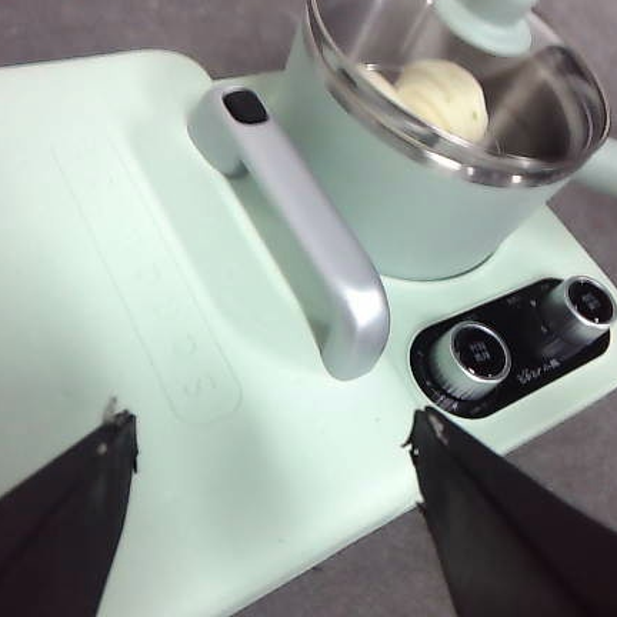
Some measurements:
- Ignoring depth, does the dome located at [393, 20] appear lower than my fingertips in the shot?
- No
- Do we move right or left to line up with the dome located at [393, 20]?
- Right
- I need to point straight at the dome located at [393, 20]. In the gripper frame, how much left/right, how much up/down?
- Right: 6.4 centimeters, then up: 7.7 centimeters
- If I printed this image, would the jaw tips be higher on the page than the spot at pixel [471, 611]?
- Yes
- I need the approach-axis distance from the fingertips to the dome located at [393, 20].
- 28.8 centimeters
